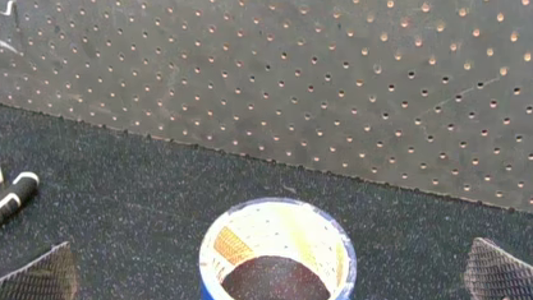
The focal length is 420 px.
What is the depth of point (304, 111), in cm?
36.4
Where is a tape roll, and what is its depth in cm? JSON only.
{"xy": [272, 227], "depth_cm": 28.4}
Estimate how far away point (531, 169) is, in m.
0.33
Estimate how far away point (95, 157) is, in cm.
38.5
